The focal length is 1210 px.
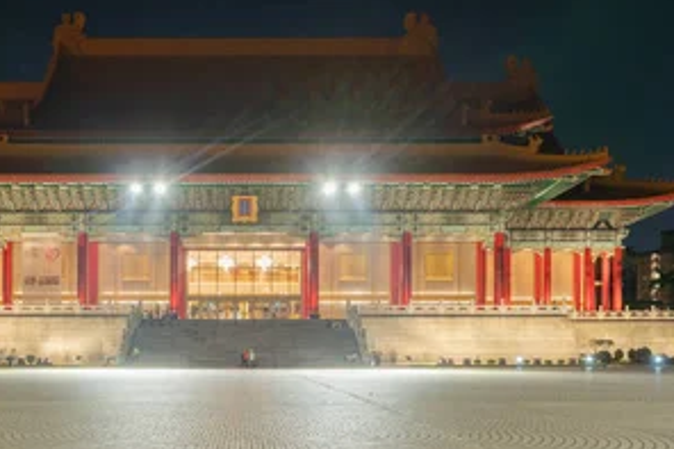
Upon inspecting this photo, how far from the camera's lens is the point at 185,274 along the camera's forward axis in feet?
199

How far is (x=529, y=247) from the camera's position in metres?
62.1

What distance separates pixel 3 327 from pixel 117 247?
403 inches

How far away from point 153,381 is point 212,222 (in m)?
26.6

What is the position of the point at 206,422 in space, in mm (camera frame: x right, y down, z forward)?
(-2122, 3207, 19469)

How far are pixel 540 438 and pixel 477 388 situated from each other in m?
13.7

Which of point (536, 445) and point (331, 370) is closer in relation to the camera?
point (536, 445)

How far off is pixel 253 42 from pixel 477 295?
20754mm

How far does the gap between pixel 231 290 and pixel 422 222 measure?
10527 mm

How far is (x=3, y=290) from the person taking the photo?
58668 mm

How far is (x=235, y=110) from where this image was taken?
65473 mm

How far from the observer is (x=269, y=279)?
205 ft

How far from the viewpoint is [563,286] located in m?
63.1

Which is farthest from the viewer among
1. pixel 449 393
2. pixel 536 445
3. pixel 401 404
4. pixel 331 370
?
pixel 331 370

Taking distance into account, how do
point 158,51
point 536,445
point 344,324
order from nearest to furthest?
point 536,445 < point 344,324 < point 158,51

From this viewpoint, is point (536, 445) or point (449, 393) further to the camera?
point (449, 393)

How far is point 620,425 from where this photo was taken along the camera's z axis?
64.1ft

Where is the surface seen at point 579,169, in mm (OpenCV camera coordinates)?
(11028, -2499, 55601)

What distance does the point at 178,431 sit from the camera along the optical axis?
17874mm

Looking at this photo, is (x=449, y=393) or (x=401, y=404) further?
(x=449, y=393)

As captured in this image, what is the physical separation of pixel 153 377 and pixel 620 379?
14.2 m

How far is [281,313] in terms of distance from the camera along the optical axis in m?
61.9

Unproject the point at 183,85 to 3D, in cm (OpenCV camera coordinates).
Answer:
(-864, -781, 6729)
